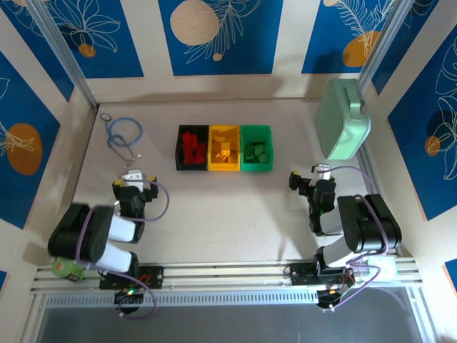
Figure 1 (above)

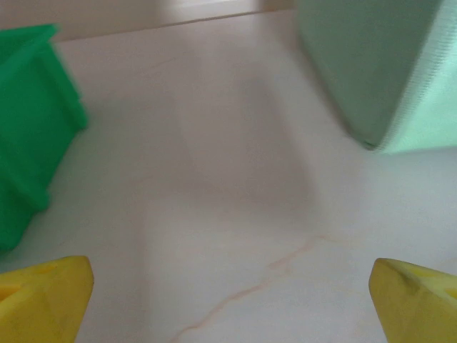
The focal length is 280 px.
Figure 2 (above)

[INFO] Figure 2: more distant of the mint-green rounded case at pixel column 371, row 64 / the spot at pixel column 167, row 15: spot at pixel column 167, row 15
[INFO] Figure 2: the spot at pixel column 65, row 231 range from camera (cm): 17.9
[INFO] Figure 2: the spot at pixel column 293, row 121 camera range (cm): 23.1
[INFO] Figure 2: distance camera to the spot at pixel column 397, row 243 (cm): 15.0
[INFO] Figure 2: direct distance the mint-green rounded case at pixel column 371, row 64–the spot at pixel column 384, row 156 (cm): 6.4
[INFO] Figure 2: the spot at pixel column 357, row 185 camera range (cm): 17.9
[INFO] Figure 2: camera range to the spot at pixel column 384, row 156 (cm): 19.3
